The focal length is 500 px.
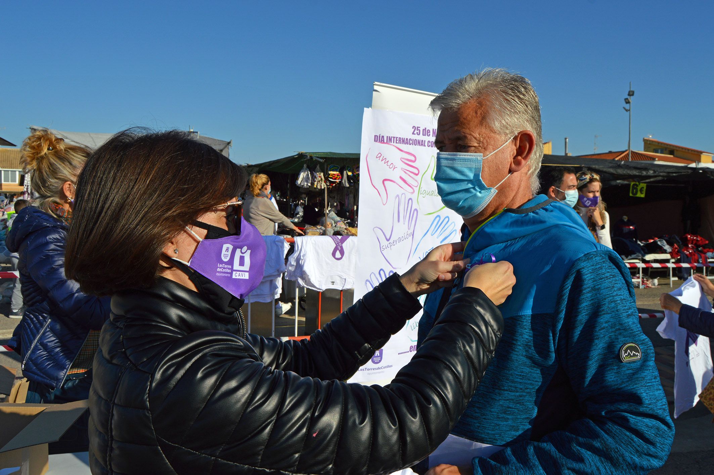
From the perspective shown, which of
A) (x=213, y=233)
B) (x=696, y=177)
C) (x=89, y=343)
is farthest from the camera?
(x=696, y=177)

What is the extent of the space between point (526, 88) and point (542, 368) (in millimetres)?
878

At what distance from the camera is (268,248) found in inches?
245

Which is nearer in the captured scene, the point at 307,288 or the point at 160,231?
the point at 160,231

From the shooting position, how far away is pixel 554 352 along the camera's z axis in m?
1.29

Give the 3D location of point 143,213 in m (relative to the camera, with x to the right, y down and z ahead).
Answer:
(-0.50, -0.06, 1.17)

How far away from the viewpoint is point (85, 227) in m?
1.19

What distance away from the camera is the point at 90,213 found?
1188 millimetres

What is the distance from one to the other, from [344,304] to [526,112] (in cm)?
536

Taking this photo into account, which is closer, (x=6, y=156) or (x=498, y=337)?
(x=498, y=337)

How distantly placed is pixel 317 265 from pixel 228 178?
4.97m

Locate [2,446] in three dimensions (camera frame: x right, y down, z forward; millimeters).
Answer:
(-1476, 871, 2104)

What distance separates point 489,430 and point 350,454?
0.45 metres

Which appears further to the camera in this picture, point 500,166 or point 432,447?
point 500,166

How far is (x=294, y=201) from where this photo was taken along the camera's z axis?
14.6 m

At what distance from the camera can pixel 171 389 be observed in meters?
1.04

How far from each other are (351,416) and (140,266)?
23.4 inches

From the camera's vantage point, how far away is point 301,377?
115cm

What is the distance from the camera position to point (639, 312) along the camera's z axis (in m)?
8.66

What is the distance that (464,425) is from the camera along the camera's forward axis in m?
1.41

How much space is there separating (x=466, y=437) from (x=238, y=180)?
954mm

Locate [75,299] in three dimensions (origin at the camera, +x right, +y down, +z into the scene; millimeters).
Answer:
(-1381, 304, 2473)

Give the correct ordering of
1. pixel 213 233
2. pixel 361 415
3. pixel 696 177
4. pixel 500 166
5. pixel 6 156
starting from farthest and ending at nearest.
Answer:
pixel 6 156 → pixel 696 177 → pixel 500 166 → pixel 213 233 → pixel 361 415
